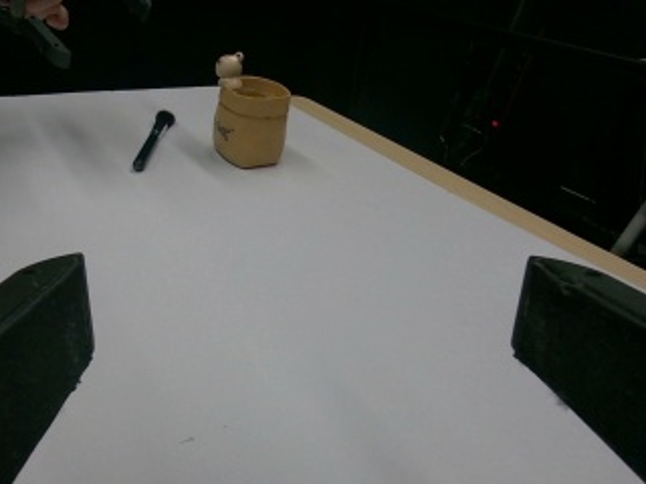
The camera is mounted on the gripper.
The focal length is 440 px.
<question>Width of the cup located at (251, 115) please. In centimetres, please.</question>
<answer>7 centimetres.</answer>
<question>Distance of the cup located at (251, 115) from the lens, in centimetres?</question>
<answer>43 centimetres.</answer>
